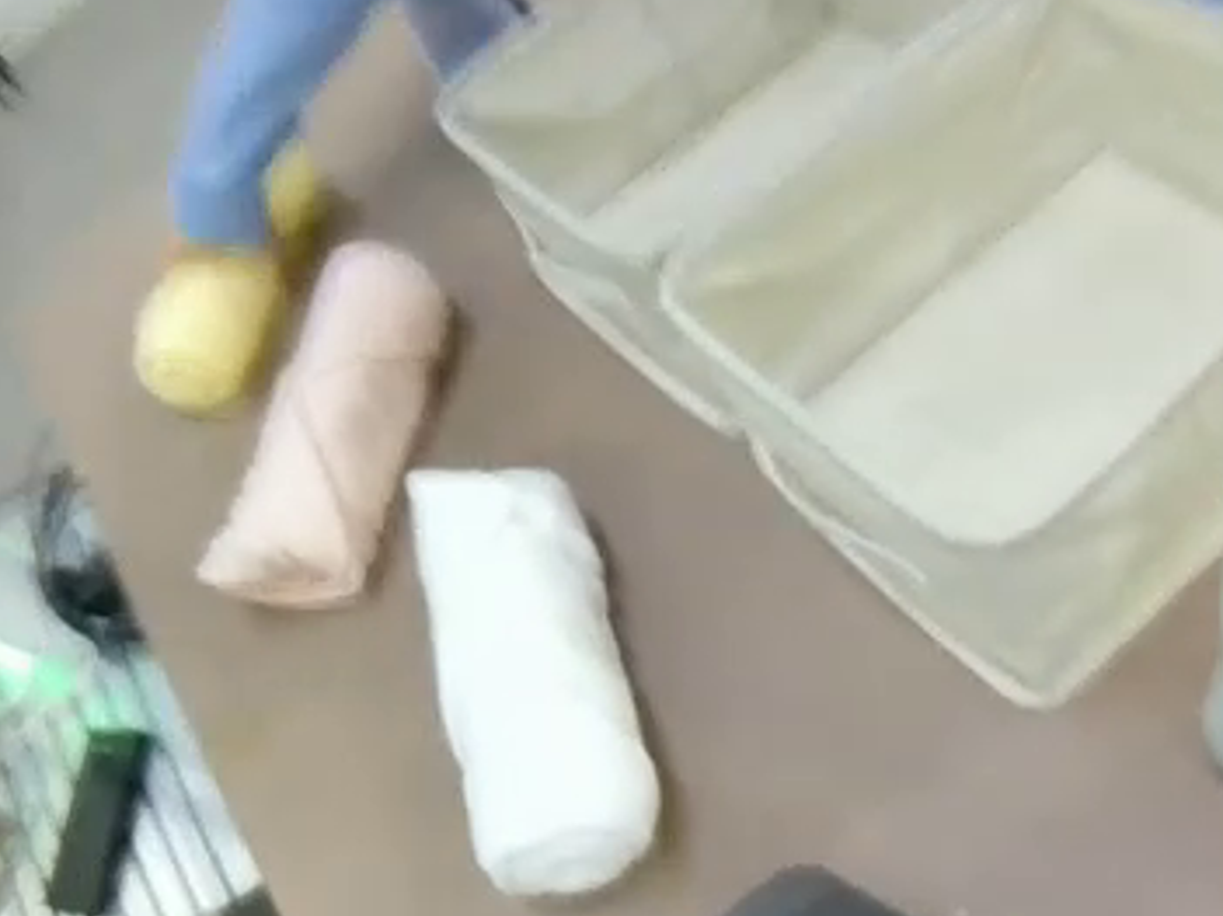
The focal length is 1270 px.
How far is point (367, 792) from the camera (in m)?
0.66
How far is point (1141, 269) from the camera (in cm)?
58.9
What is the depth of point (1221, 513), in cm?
49.3
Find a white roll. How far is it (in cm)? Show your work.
Location: (531, 680)
Opposite edges: (441, 696), (617, 654)
Span in pixels = sqrt((617 - 441)^2 + (696 - 654)^2) = 181 px
Physical span: about 8.3 cm
Distance from the camera = focal length * physical span / span in pixels = 1270 * 8.3 / 181 = 58.2 cm
